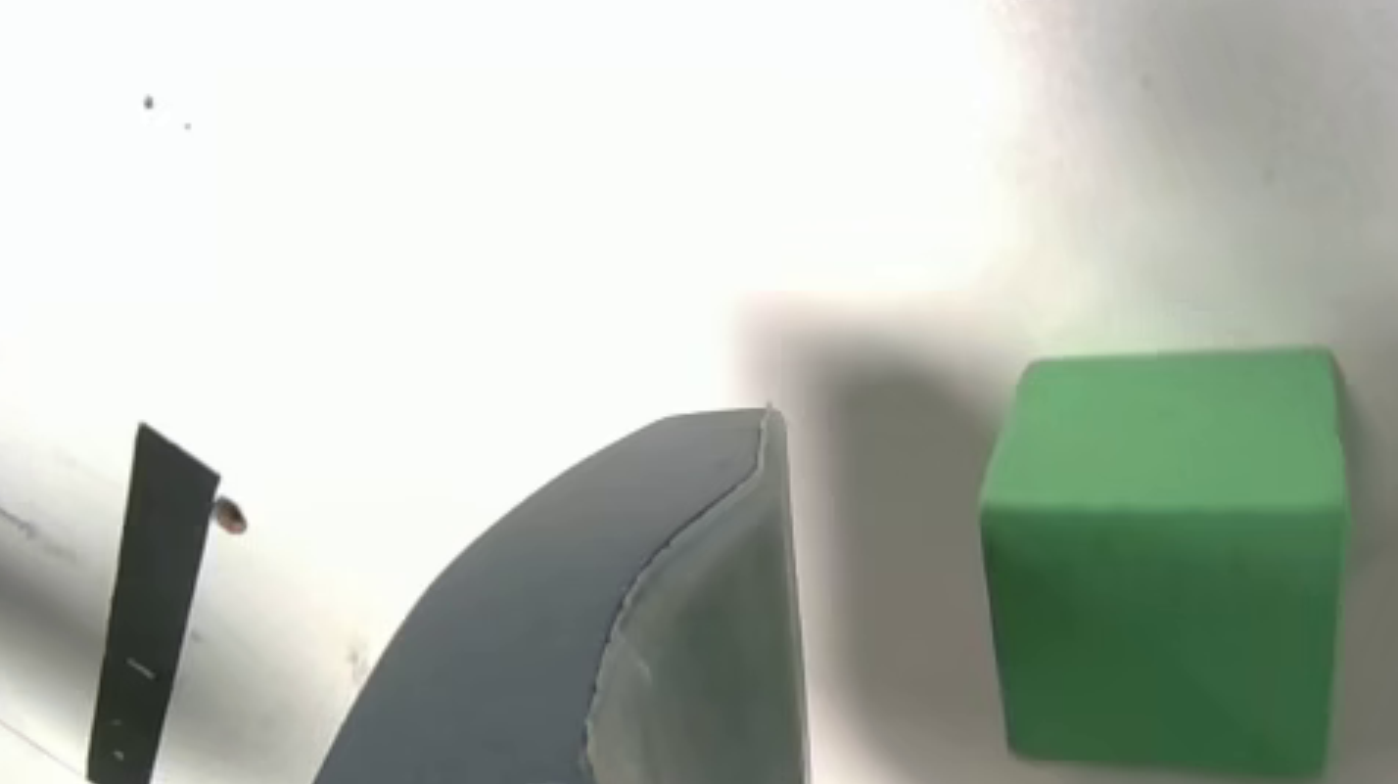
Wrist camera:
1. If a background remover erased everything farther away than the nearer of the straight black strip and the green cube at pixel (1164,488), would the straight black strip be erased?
Yes.
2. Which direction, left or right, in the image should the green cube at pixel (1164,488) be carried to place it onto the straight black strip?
Left.
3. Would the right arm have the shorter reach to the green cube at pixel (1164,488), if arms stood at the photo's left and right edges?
Yes.
